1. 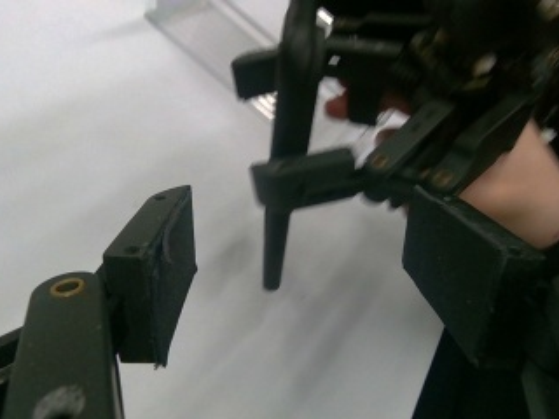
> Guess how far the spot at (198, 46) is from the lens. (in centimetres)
38.2
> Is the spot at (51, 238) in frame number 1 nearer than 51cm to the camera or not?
yes
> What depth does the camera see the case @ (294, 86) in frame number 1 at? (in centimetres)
14.7
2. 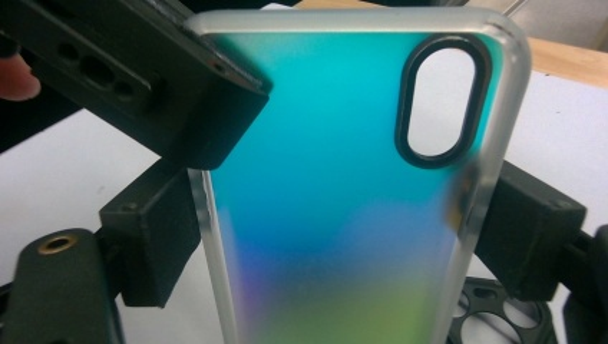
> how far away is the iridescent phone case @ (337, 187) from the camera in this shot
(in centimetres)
8.0
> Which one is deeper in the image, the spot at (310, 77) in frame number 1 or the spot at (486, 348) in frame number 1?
spot at (310, 77) in frame number 1
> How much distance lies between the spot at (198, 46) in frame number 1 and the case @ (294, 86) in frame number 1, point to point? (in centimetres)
27.8
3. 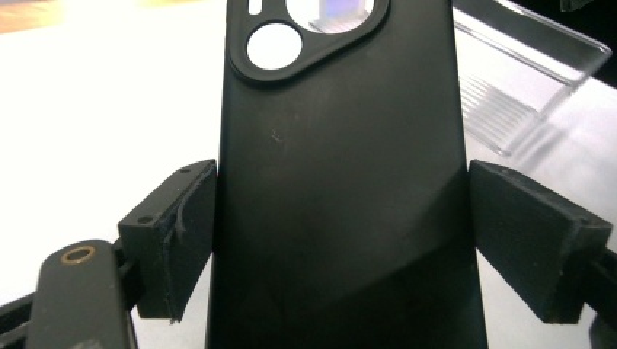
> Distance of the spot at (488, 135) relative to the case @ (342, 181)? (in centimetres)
24.1
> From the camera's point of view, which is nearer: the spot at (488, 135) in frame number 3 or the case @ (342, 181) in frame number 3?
case @ (342, 181) in frame number 3
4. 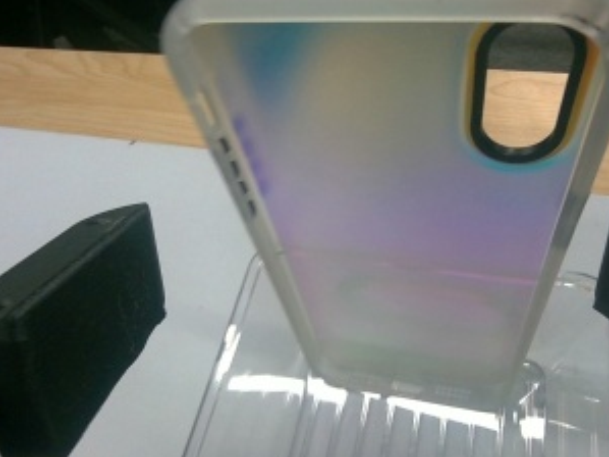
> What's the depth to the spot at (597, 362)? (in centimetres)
15.6
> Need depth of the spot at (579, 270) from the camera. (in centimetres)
18.0
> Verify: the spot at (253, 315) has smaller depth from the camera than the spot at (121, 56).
yes
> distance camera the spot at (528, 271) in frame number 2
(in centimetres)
7.2
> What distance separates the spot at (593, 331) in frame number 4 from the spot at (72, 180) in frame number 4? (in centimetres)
28.9
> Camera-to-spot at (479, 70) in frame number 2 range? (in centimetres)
6.7
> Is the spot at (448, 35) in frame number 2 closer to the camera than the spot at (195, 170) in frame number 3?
yes
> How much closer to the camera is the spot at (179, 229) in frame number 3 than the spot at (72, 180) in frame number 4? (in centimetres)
21.5
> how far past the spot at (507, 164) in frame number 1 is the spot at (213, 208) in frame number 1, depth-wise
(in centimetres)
8.5
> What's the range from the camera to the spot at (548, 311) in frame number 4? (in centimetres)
17.0
